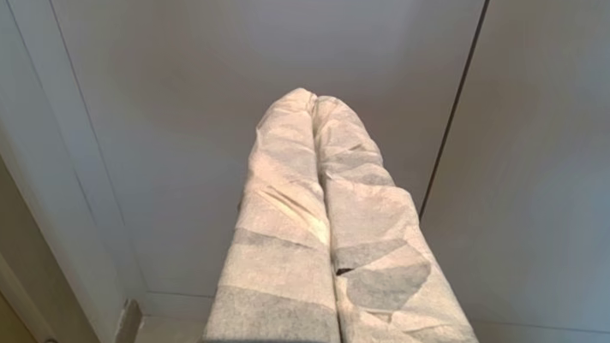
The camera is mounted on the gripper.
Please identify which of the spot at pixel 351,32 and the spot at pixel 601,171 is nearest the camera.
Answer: the spot at pixel 351,32
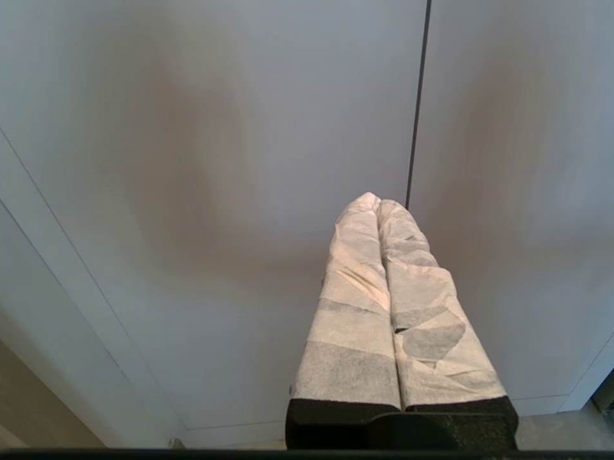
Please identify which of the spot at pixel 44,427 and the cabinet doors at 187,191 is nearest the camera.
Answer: the cabinet doors at 187,191
